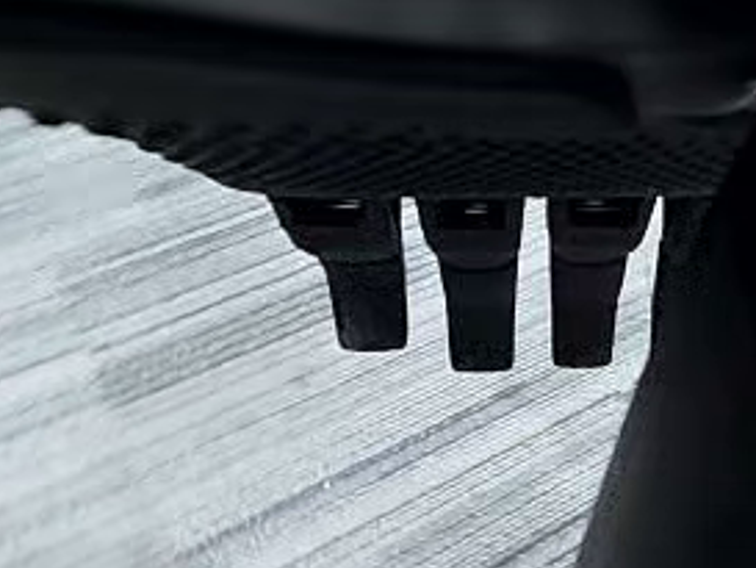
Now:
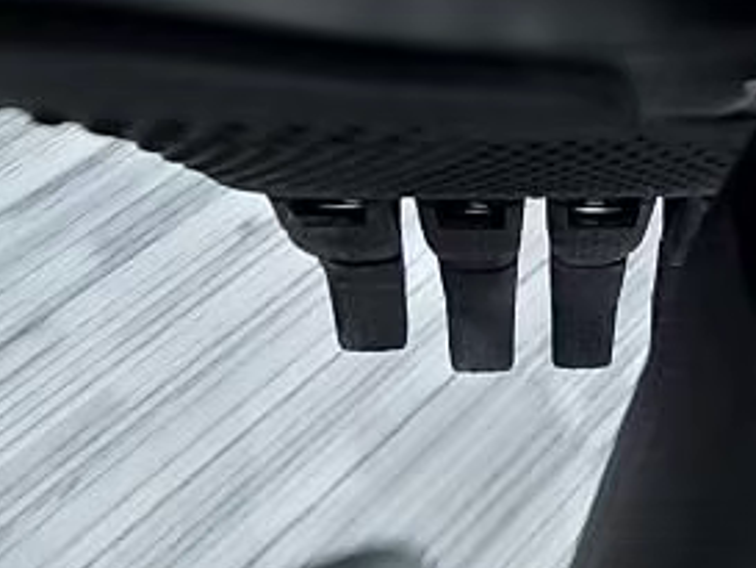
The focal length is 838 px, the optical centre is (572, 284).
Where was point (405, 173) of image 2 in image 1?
on the gripper
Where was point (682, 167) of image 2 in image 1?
on the gripper
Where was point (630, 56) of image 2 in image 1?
on the gripper
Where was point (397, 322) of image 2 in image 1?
on the gripper
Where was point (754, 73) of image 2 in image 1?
on the gripper
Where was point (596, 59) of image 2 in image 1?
on the gripper
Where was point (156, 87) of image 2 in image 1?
on the gripper
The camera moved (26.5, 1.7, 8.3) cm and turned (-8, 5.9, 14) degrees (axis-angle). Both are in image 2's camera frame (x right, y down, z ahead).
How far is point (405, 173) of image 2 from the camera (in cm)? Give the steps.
In image 1: it moves with the camera, so can't triangulate
Depth by eye ≈ 8.7 cm
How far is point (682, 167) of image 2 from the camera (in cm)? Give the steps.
In image 1: it moves with the camera, so can't triangulate
Depth by eye ≈ 8.7 cm
